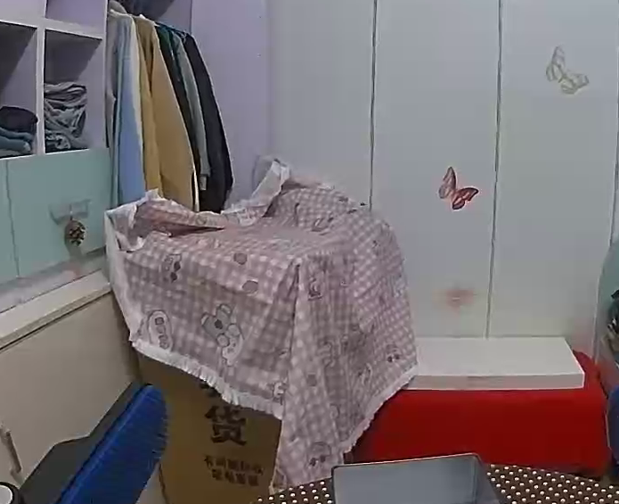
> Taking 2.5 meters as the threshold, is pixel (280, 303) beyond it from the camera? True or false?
false
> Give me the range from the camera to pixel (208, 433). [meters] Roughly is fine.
I'd estimate 1.3 meters.
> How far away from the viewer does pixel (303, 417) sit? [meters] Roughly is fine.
It's about 1.1 meters away.
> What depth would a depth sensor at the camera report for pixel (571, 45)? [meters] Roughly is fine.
Pixel (571, 45) sits about 1.5 meters away.
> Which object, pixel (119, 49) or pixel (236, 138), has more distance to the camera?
I'd go with pixel (236, 138).
